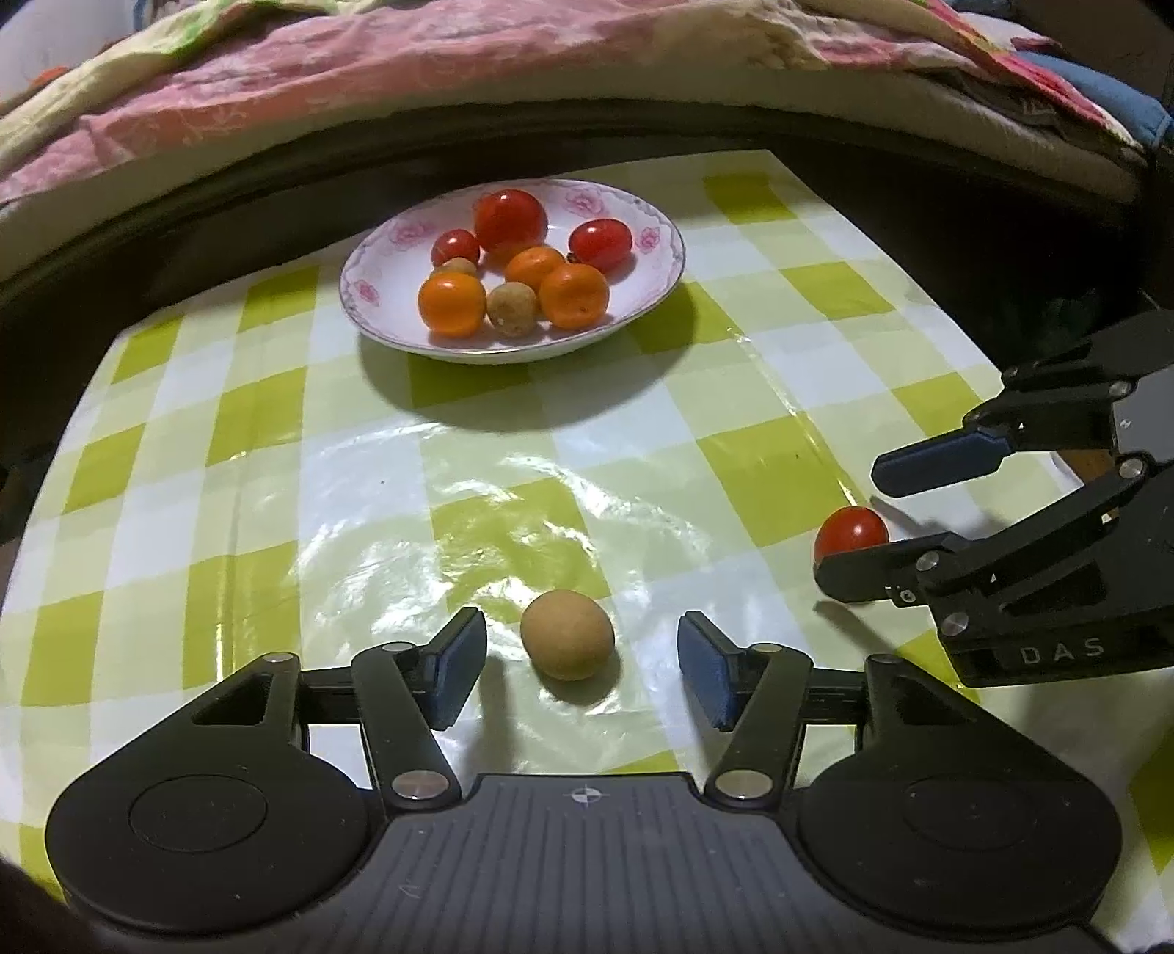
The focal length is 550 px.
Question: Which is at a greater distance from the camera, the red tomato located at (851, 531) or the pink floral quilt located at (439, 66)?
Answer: The pink floral quilt.

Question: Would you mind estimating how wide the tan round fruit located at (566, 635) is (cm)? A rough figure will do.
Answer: 3 cm.

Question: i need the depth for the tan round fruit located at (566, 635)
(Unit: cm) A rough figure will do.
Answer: 15 cm.

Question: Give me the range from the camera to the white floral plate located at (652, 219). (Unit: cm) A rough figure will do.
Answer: 28 cm.

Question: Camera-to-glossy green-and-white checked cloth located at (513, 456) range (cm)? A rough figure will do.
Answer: 22 cm.

